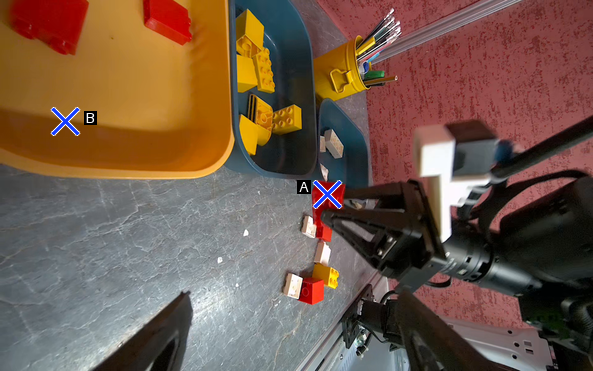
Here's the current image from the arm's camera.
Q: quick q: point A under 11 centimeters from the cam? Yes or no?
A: no
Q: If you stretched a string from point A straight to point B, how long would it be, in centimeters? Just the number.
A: 22.6
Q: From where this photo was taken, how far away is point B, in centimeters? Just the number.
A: 16.1
